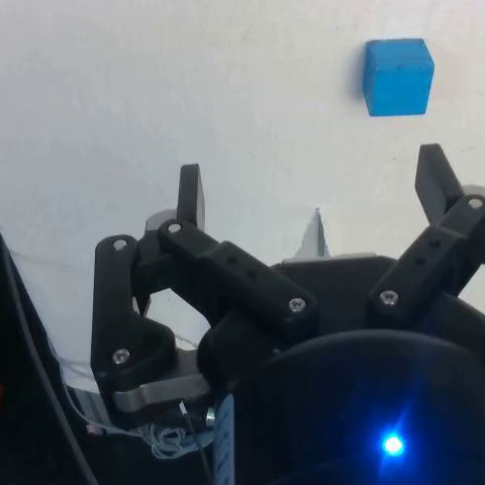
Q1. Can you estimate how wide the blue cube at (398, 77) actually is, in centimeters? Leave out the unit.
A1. 6.5

